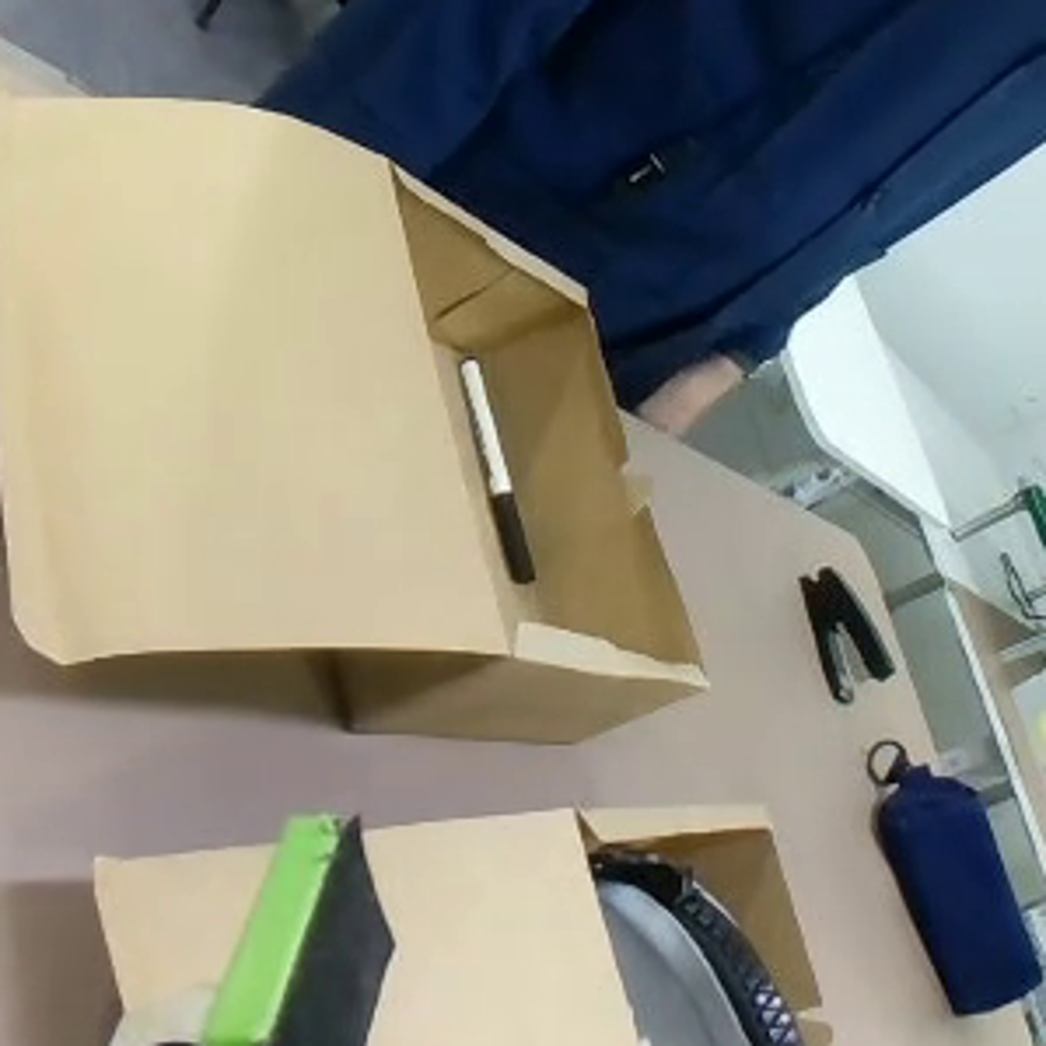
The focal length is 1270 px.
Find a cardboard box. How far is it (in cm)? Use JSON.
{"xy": [239, 313], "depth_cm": 44.4}
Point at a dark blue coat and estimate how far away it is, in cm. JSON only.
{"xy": [760, 5], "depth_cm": 74.8}
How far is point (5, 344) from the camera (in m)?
0.364
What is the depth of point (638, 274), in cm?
88.7
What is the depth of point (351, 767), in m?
0.497
